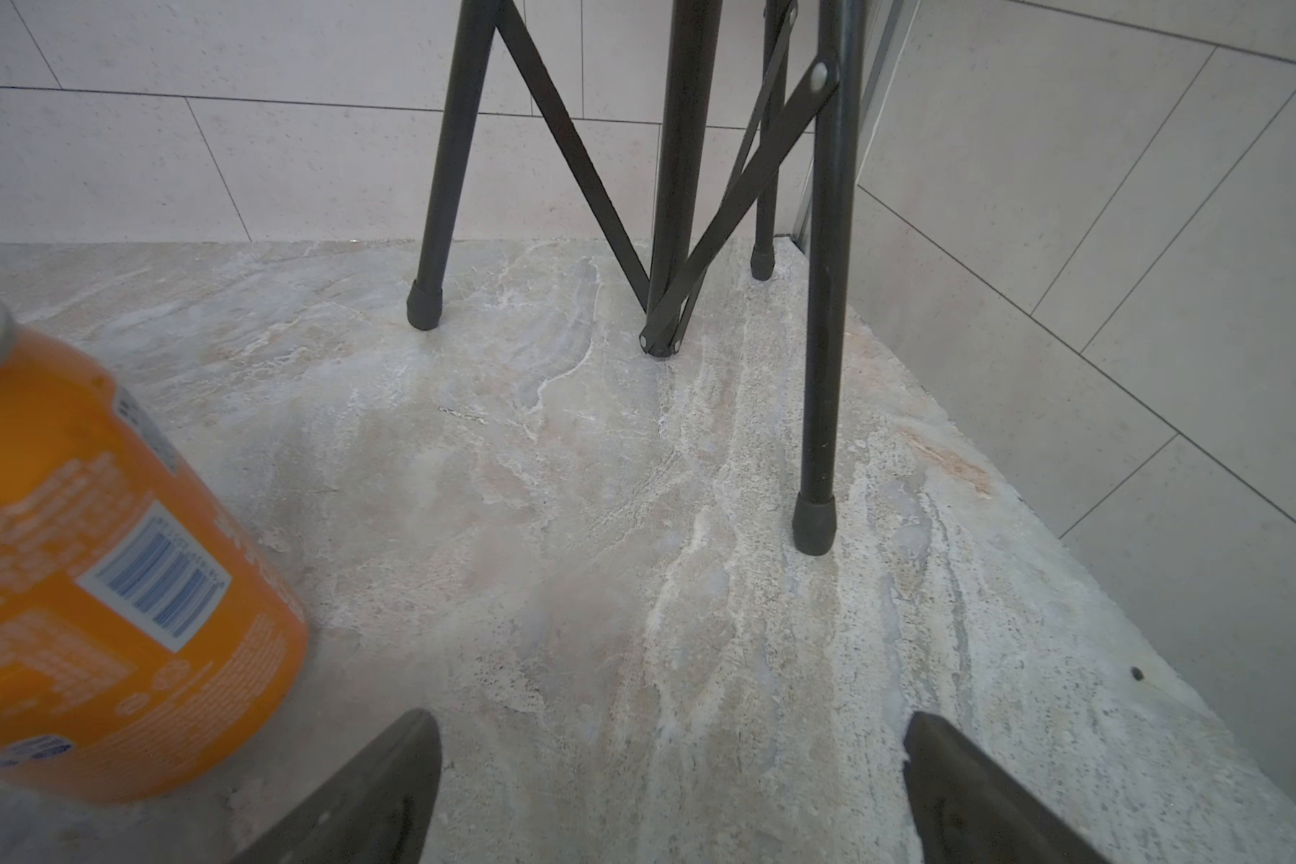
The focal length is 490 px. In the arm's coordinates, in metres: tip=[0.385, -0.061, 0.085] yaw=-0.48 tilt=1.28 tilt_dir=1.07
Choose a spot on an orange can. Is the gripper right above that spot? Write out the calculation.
Orange can: at (128, 599)
Spot straight below the gripper: (652, 830)
Gap right in the picture ~ -0.118 m
Gap up in the picture ~ 0.021 m
Picture right, in the arm's axes = (cos(yaw), sin(yaw)) = (cos(-0.48), sin(-0.48)) = (0.887, -0.462)
Picture up, in the arm's axes = (-sin(yaw), cos(yaw)) = (0.462, 0.887)
Move = gap right * picture right + gap up * picture up = -0.118 * (0.887, -0.462) + 0.021 * (0.462, 0.887) = (-0.095, 0.073) m
New position = tip + move = (0.385, -0.061) + (-0.095, 0.073) = (0.290, 0.012) m
Length of the move = sqrt((-0.095)**2 + 0.073**2) = 0.120 m
Lined up (within 0.02 m)? 0.120 >= 0.02, so no
